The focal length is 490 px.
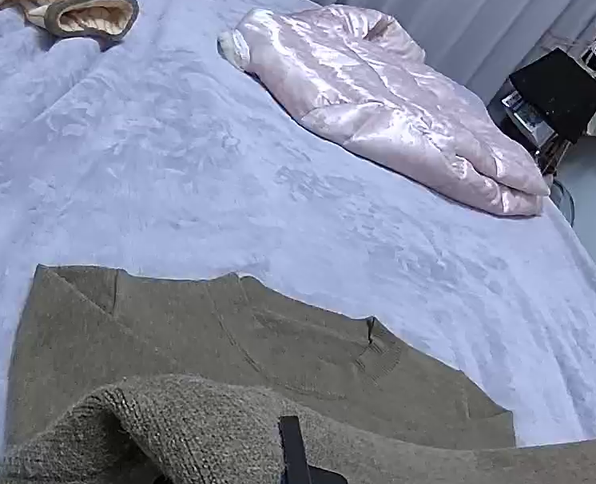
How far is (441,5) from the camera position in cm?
162.4

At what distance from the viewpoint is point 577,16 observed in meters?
1.66

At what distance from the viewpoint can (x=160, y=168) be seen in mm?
462

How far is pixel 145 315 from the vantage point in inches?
13.04

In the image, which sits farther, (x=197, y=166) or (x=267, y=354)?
(x=197, y=166)

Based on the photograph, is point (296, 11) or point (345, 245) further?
point (296, 11)

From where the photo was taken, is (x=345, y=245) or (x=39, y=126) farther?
(x=345, y=245)

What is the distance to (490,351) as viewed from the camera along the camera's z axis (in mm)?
517

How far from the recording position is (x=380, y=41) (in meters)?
1.19

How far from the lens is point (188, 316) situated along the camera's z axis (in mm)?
352

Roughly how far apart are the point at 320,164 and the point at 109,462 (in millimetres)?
553

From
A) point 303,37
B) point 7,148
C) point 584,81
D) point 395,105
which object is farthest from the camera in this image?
point 584,81

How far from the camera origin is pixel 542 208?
3.361ft

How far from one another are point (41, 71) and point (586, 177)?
2.08 meters

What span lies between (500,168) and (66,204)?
0.72m

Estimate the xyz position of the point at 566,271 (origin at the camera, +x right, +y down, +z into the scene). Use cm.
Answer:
(50.7, 4.2, 83.1)

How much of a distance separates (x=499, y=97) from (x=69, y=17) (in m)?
1.77

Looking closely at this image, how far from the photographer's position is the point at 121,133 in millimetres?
472

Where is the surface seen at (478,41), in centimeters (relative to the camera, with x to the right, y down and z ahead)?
(70.4, -79.0, 172.2)

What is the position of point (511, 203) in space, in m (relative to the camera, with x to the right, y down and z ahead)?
(0.395, -0.079, 0.853)

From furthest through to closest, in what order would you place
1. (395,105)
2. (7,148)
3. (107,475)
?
1. (395,105)
2. (7,148)
3. (107,475)

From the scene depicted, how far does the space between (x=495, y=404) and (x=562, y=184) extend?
189.0cm

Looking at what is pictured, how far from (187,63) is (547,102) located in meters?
1.54
